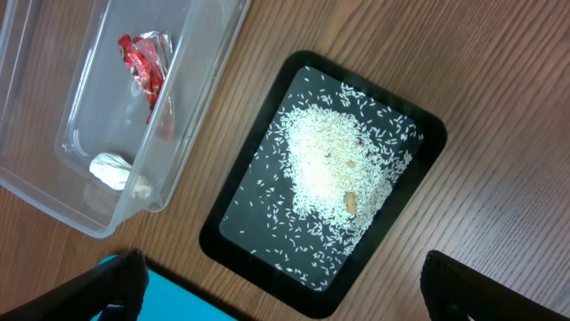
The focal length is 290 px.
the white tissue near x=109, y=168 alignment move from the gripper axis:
left: 0.227 metres, then down: 0.095 metres
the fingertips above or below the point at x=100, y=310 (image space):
above
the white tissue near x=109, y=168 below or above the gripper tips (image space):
above
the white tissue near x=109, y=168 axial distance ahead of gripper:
0.264 metres
